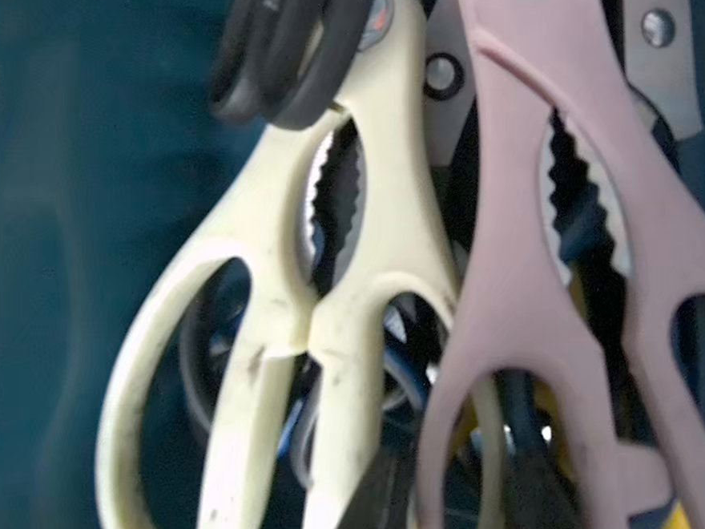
Q1. what is distance of the spot at pixel 38,446 to the camera
Reply in plain English.
A1. I'd estimate 4.4 inches.

Q2. Tell me the distance from the viewpoint to the spot at pixel 503,339. Reply in plain English.
A2. Somewhere near 3.2 inches.

Q3. Need depth of the spot at pixel 347,377 from the camera. Reply in plain English.
A3. I'd estimate 4.1 inches.

Q4. What's the camera depth reading for the spot at pixel 438,246? Reply in plain English.
A4. Around 3.8 inches.

Q5. Which has the larger depth value, the spot at pixel 590,514 or the spot at pixel 75,267? Reply in plain English.
A5. It would be the spot at pixel 75,267.

Q6. Work out how far the spot at pixel 545,470 is from the camera's viewpoint. Reply in plain English.
A6. Maybe 3.4 inches.

Q7. What's the 3D distance the spot at pixel 347,377 to the spot at pixel 590,514? Reply in plain English.
A7. About 1.8 inches apart.

